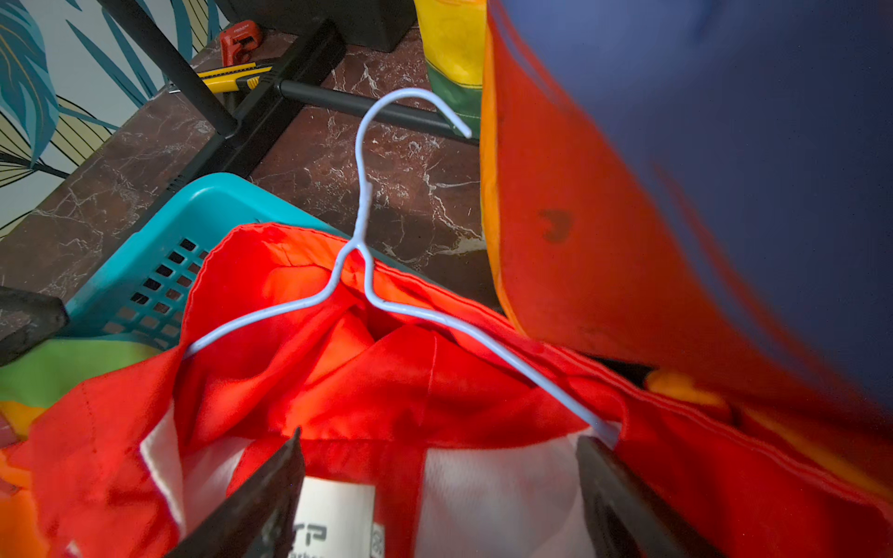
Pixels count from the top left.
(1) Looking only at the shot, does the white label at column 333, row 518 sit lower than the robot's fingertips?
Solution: Yes.
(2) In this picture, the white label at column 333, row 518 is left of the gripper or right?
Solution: From what I can see, left.
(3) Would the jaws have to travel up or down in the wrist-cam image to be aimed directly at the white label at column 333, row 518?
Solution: Head down to aim at the white label at column 333, row 518.
